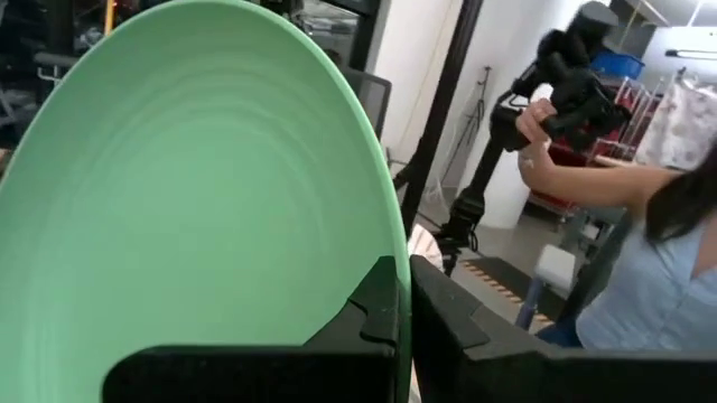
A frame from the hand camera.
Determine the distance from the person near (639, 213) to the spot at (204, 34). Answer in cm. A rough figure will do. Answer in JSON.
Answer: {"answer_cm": 95}
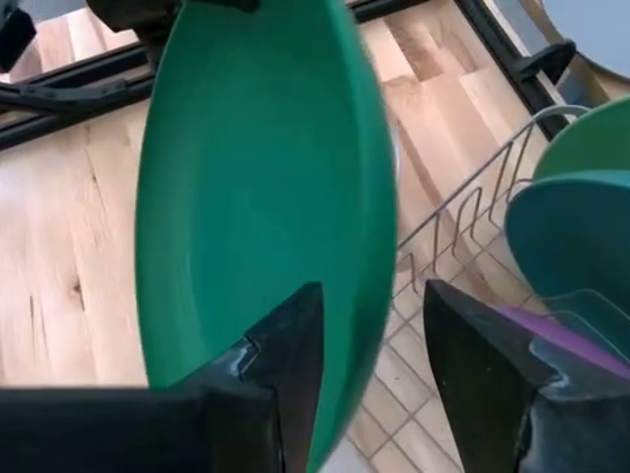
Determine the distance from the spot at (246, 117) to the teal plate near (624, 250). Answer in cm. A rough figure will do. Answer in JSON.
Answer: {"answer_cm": 26}
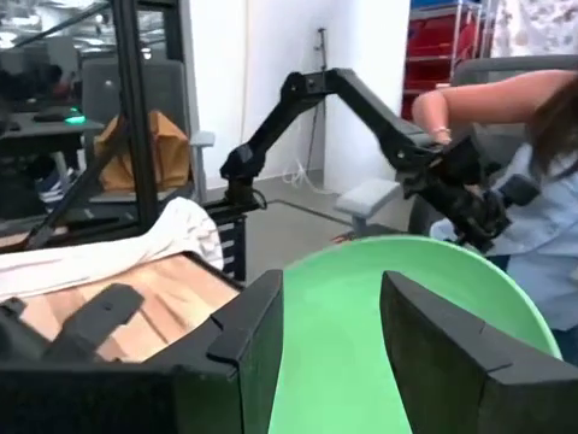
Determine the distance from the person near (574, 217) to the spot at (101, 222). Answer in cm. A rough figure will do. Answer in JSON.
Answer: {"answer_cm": 86}
